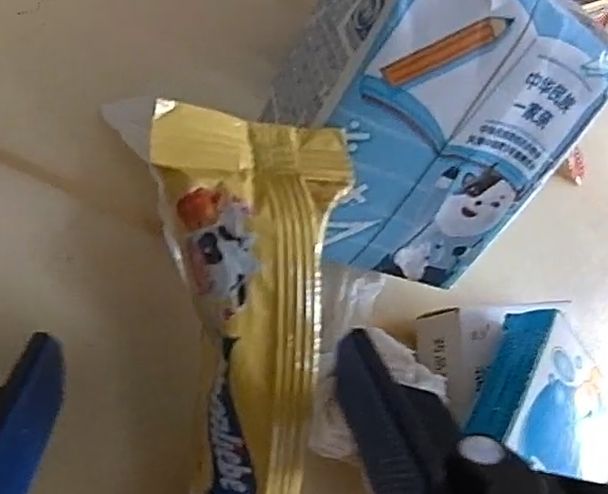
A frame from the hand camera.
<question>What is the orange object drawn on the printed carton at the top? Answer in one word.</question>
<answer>Pencil</answer>
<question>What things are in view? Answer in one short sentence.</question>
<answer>There is a gold packet, a blue and white carton, smaller boxes, a crumpled white item and parts of a gripper.</answer>
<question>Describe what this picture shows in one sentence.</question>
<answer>A shiny gold packet lies between dark gripper fingers on a pale surface, with a blue printed carton and other small boxes nearby.</answer>
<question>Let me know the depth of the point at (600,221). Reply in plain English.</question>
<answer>Roughly 242 millimetres from the viewpoint.</answer>
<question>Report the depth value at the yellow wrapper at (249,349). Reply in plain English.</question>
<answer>Looks like 93 millimetres.</answer>
